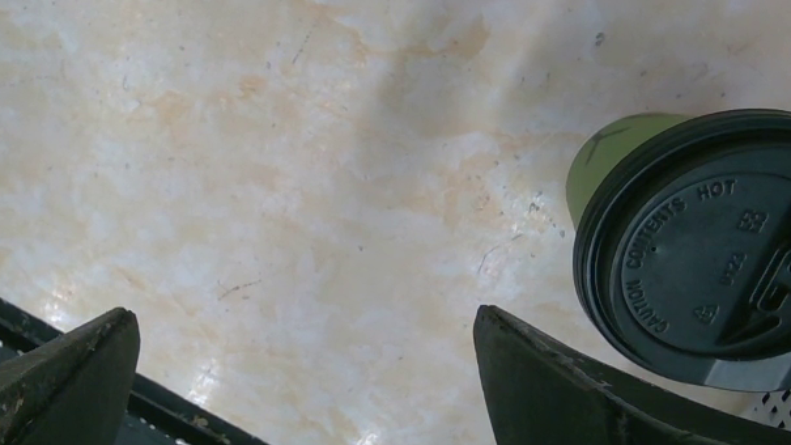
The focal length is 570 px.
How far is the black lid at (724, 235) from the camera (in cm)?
17.7
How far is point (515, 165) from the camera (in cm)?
28.4
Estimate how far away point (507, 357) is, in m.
0.125
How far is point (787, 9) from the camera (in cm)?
23.8
